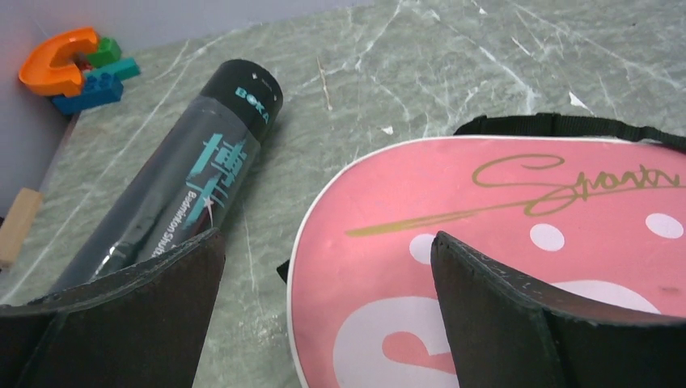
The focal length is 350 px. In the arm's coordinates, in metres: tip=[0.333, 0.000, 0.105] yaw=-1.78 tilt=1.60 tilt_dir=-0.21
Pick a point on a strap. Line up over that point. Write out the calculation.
Strap: at (546, 124)
Spot straight below the gripper: (343, 298)
Offset right in the image ≈ 0.167 m
Offset up in the image ≈ 0.151 m
Image right, in the arm's axes = (cos(yaw), sin(yaw)) = (cos(-1.78), sin(-1.78)) = (-0.208, -0.978)
Image up, in the arm's axes = (-sin(yaw), cos(yaw)) = (0.978, -0.208)
Move = offset right · image right + offset up · image up = 0.167 · (-0.208, -0.978) + 0.151 · (0.978, -0.208) = (0.113, -0.195) m
Target = tip + move = (0.333, 0.000) + (0.113, -0.195) = (0.446, -0.195) m
Distance to move = √(0.113² + (-0.195)²) = 0.225 m
Lined up to begin with (within 0.02 m)? 0.225 ≥ 0.02, so no
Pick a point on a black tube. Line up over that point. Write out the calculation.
Black tube: at (175, 201)
Spot straight below the gripper: (343, 298)
Offset right in the image ≈ -0.105 m
Offset up in the image ≈ 0.055 m
Image right, in the arm's axes = (cos(yaw), sin(yaw)) = (cos(-1.78), sin(-1.78)) = (-0.208, -0.978)
Image up, in the arm's axes = (-sin(yaw), cos(yaw)) = (0.978, -0.208)
Move = offset right · image right + offset up · image up = -0.105 · (-0.208, -0.978) + 0.055 · (0.978, -0.208) = (0.076, 0.091) m
Target = tip + move = (0.333, 0.000) + (0.076, 0.091) = (0.409, 0.091) m
Distance to move = √(0.076² + 0.091²) = 0.119 m
Lined up to begin with (within 0.02 m)? 0.119 ≥ 0.02, so no
